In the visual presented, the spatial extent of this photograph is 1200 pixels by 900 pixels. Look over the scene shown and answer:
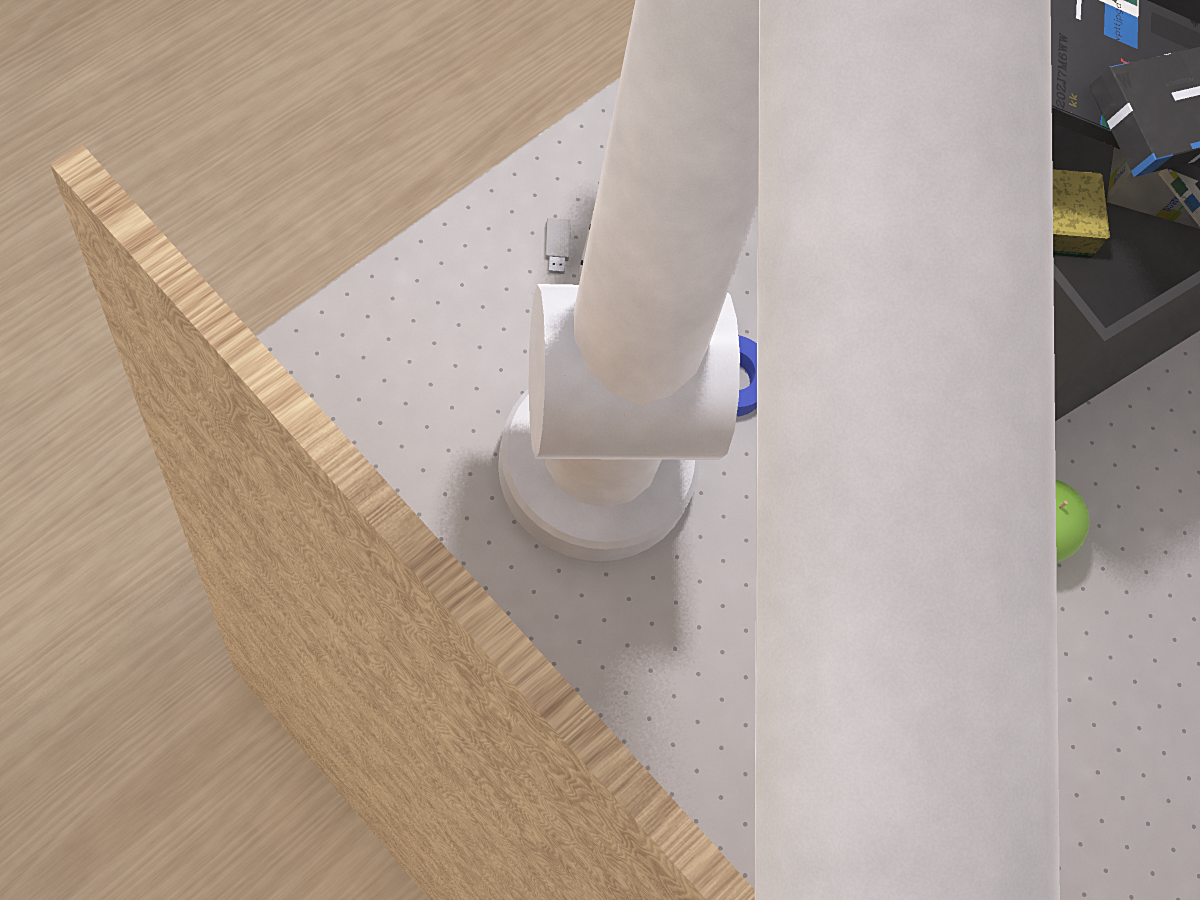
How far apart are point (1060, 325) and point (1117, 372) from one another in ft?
0.596

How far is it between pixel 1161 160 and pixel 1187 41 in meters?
0.143

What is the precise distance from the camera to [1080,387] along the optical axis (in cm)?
109.6

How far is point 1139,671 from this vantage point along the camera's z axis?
44.17 inches

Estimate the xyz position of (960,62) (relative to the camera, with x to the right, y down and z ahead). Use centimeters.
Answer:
(9.4, -10.1, 40.8)

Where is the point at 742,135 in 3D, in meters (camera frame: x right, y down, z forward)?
(0.065, -0.143, 0.710)

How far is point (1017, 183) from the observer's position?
413 millimetres

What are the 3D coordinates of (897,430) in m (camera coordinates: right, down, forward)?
(0.076, -0.005, 0.400)

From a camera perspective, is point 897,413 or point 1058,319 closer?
point 897,413

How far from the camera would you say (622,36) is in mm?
2215

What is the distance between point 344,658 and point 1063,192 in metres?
0.656

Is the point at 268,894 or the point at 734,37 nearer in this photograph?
the point at 734,37

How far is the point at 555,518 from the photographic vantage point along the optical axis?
1.071 m

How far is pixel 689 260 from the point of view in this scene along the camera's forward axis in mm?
794

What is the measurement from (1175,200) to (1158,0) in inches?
7.97

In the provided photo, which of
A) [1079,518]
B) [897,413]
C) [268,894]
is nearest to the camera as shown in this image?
[897,413]

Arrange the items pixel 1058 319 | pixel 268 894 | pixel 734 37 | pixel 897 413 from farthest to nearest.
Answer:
pixel 268 894, pixel 1058 319, pixel 734 37, pixel 897 413

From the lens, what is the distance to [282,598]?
1.153 m

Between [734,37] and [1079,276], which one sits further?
[1079,276]

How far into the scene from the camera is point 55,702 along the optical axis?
5.820 feet

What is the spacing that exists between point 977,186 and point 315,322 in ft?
2.611

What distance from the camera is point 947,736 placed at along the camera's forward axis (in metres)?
0.393

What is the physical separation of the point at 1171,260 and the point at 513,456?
22.34 inches
